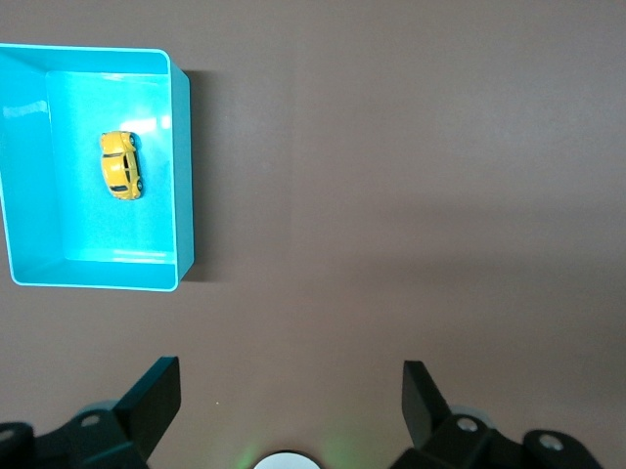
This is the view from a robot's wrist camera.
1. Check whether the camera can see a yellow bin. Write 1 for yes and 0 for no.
0
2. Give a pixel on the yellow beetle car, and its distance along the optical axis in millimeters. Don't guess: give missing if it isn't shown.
(120, 164), 564 mm
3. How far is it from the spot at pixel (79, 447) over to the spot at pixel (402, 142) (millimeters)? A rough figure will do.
566
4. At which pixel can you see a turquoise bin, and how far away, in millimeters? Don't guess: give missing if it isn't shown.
(183, 166), 556 mm
